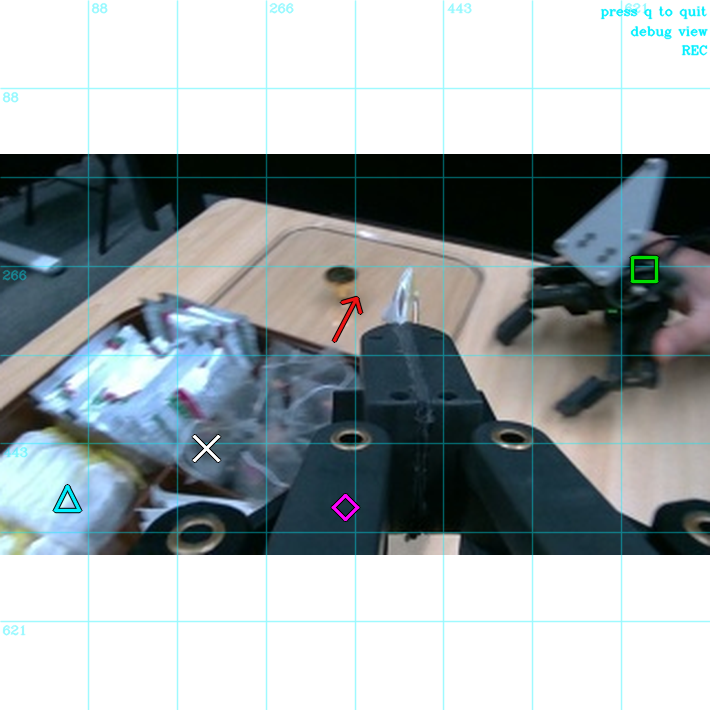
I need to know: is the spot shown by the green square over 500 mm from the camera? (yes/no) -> No
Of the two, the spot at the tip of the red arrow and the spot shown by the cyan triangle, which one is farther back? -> The spot at the tip of the red arrow is farther.
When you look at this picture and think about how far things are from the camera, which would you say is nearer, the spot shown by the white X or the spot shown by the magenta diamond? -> The closer one is the spot shown by the magenta diamond.
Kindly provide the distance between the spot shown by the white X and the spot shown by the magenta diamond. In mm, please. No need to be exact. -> Around 251 mm.
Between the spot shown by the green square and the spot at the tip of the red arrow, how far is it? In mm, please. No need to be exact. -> It comes to 266 mm.
